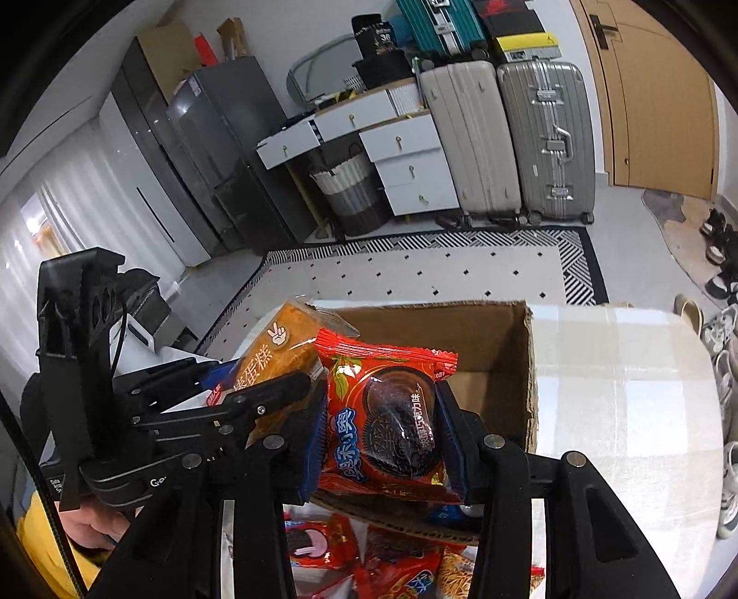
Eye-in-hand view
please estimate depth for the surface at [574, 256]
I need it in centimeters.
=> 101.0
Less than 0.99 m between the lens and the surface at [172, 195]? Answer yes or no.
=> no
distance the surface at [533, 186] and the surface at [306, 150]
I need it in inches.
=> 46.3
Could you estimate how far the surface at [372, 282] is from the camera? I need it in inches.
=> 53.5
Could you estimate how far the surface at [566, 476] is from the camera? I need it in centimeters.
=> 5.4
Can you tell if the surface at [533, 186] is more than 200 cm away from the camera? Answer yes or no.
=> no
